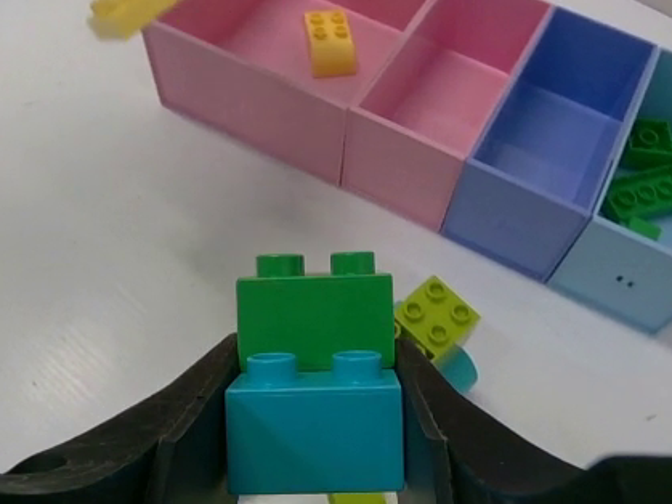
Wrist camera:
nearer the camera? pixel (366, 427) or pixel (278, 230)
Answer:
pixel (366, 427)
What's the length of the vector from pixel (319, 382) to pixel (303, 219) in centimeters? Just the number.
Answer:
30.6
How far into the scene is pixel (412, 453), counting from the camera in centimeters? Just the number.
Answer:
9.9
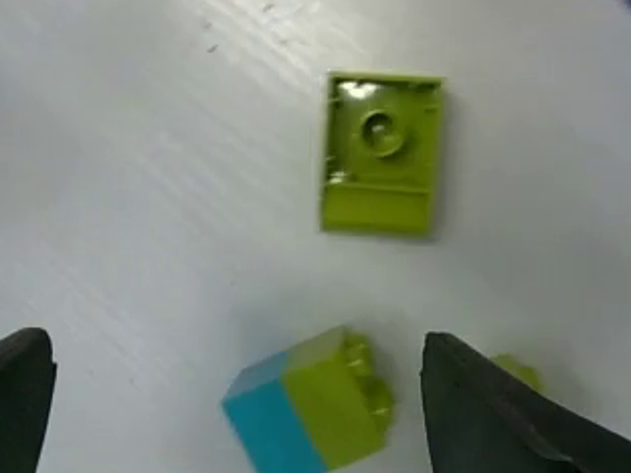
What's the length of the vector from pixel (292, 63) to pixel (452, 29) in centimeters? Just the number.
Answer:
4.8
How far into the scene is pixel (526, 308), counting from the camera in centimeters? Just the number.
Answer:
24.5
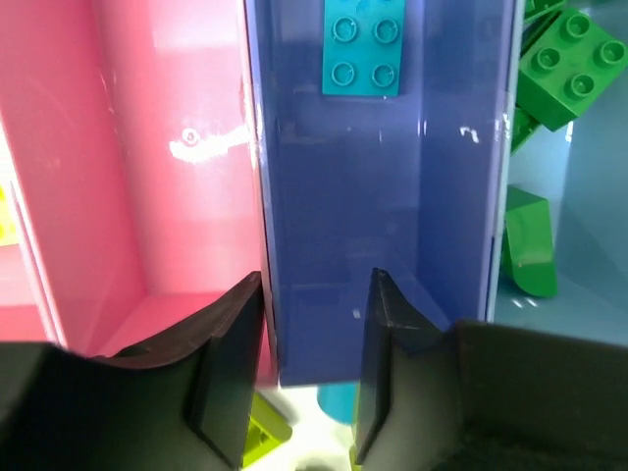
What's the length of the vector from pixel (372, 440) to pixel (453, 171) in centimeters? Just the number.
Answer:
10.5
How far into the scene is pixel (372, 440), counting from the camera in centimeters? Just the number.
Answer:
8.0
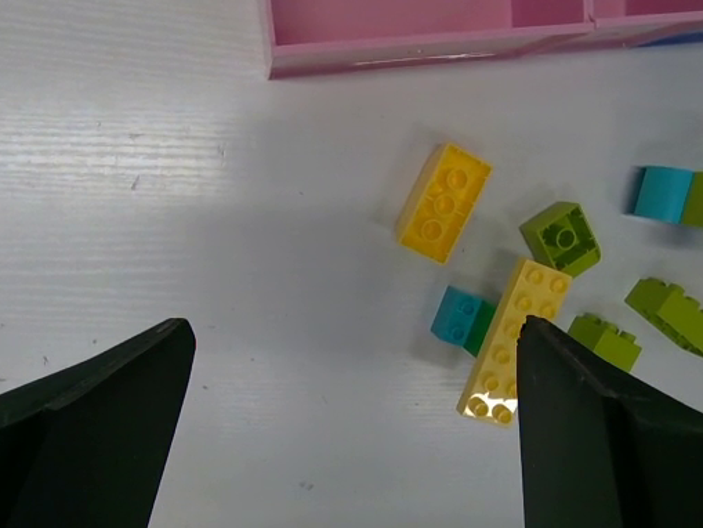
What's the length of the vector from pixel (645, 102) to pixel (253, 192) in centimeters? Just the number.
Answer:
25.2
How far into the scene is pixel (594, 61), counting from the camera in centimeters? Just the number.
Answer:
33.1
